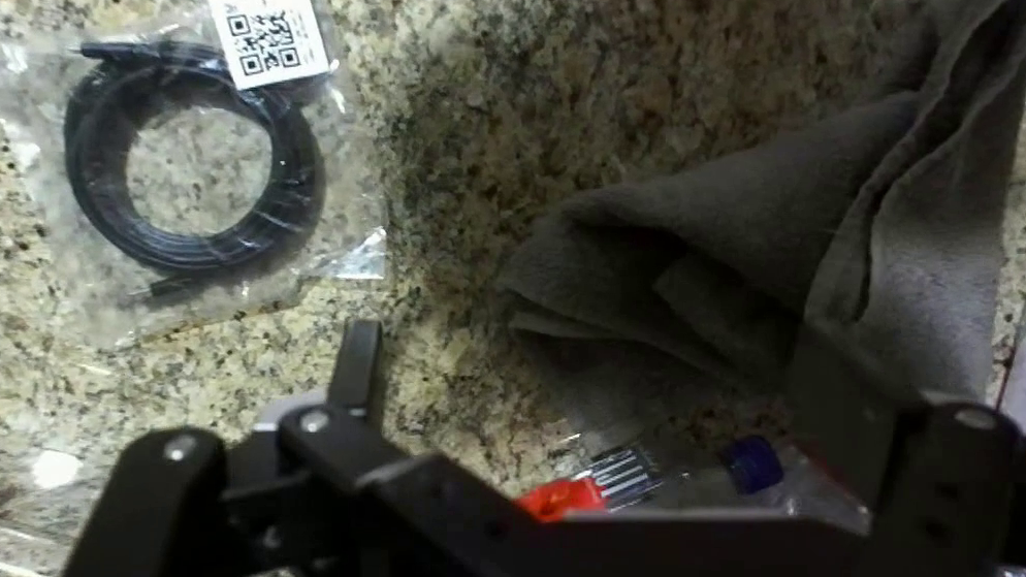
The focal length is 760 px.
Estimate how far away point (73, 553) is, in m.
0.089
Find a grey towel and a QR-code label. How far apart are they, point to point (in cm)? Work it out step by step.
Grey towel: at (834, 227), depth ≈ 37.7 cm
QR-code label: at (265, 21), depth ≈ 39.5 cm
Gap across the image ≈ 30.7 cm
Depth gap = 39.5 − 37.7 = 1.8 cm
Total distance = √(gap across the image² + depth gap²) = √(30.7² + 1.8²) = 30.8 cm
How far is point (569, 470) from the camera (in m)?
0.484
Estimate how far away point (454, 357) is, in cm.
46.3
